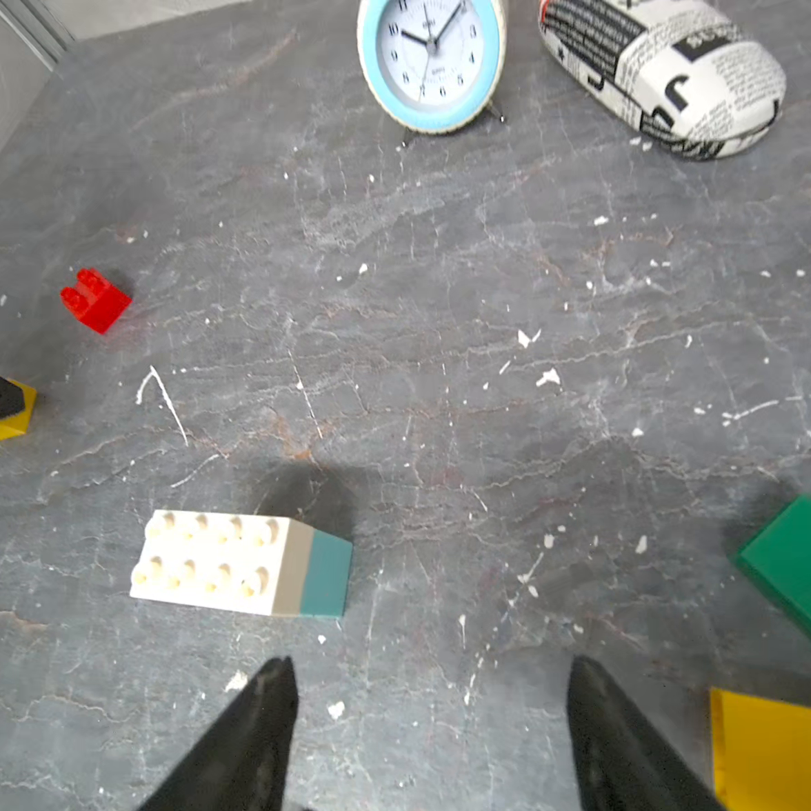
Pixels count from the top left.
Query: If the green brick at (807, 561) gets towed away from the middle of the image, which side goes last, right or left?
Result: Left
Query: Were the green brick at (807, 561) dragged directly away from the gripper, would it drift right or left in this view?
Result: Right
